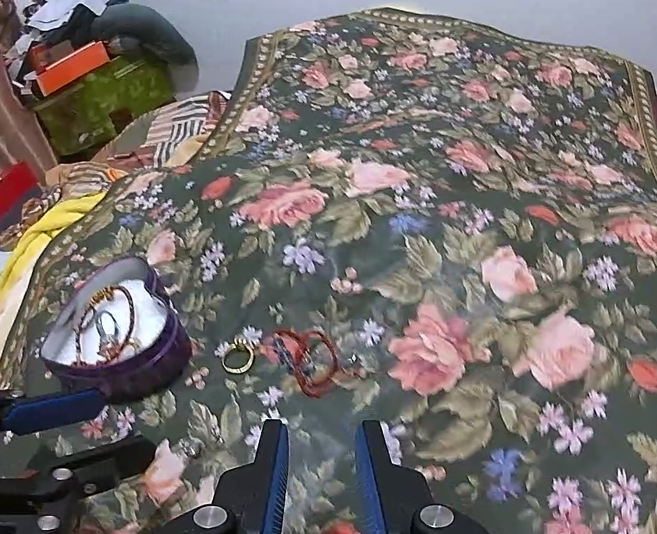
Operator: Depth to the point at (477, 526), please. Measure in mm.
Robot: approx. 70 mm
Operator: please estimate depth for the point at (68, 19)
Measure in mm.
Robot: approx. 1219 mm
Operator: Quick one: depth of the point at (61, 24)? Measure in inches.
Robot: approx. 48.2 in
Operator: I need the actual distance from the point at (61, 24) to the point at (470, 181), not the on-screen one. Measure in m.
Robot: approx. 1.675 m
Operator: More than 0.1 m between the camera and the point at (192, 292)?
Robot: yes
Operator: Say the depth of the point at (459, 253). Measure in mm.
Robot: approx. 256 mm
